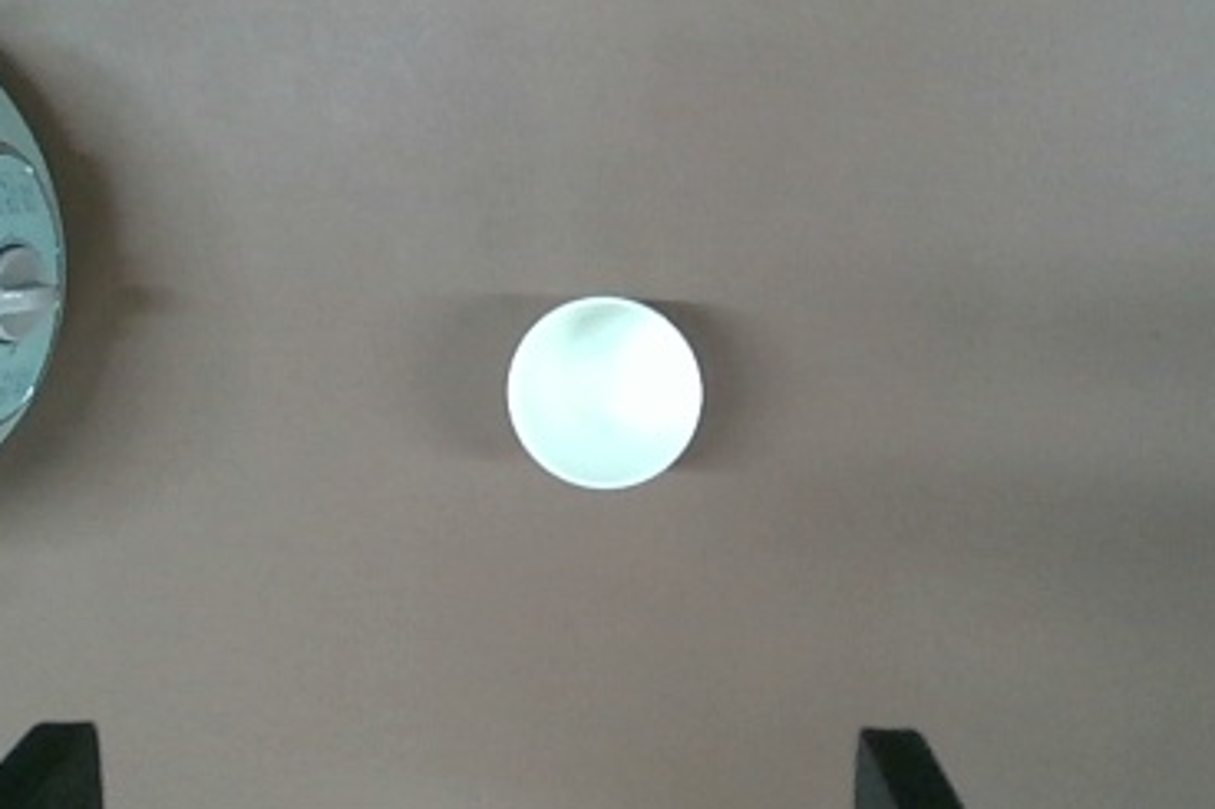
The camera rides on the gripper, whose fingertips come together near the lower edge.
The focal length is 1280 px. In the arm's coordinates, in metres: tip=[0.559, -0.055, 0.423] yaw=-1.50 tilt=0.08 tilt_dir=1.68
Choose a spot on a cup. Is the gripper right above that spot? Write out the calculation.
Cup: at (602, 391)
Going straight down, the gripper lands at: (603, 390)
Gap right in the image ≈ 0.000 m
Gap up in the image ≈ 0.000 m
Image right, in the arm's axes = (cos(yaw), sin(yaw)) = (cos(-1.50), sin(-1.50)) = (0.071, -0.997)
Image up, in the arm's axes = (-sin(yaw), cos(yaw)) = (0.997, 0.071)
Move = gap right * image right + gap up * image up = 0.000 * (0.071, -0.997) + 0.000 * (0.997, 0.071) = (0.000, 0.000) m
Goal = tip + move = (0.559, -0.055) + (0.000, 0.000) = (0.559, -0.055) m
Length of the move = sqrt(0.000^2 + 0.000^2) = 0.000 m
Lined up (within 0.02 m)? 0.000 < 0.02, so yes
